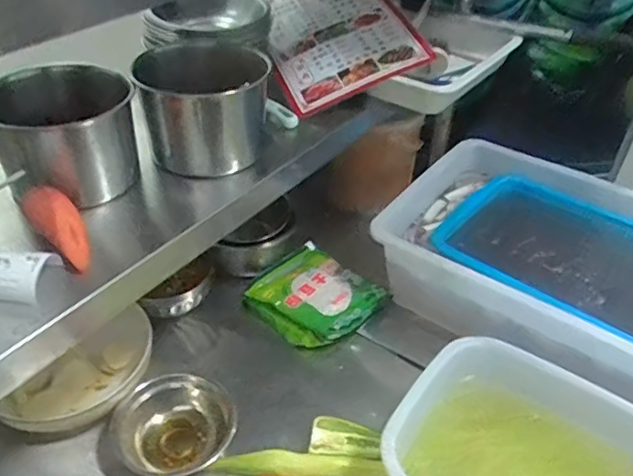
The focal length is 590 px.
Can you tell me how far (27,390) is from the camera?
2.558ft

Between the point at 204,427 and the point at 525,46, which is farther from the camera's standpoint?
the point at 525,46

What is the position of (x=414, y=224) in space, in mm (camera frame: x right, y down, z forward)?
(166, -22, 999)

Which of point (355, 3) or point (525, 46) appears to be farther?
point (525, 46)

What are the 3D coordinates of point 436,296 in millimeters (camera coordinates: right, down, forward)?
(193, 93, 945)

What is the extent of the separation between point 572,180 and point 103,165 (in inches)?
31.98

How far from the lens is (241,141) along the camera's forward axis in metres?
0.702

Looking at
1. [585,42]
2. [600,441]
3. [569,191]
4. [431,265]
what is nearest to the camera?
[600,441]

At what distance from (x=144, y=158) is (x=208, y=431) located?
1.192ft

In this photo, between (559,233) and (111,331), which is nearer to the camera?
(111,331)

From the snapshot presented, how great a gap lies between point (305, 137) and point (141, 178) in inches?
9.53

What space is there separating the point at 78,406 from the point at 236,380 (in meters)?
0.217

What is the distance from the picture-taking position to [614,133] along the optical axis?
1.168 meters

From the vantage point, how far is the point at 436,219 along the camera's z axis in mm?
1030

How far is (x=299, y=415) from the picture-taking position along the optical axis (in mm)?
823

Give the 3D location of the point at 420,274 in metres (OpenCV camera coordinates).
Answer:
(0.160, 0.056, 0.909)

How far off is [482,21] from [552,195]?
1.056ft

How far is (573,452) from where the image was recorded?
0.704 m

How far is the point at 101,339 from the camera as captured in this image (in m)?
0.833

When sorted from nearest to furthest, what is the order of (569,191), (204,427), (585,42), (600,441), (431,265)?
(600,441) < (204,427) < (431,265) < (585,42) < (569,191)

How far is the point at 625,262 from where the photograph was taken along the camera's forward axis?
100.5cm

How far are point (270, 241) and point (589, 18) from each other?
0.651 m

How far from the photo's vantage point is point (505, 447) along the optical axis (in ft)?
2.346
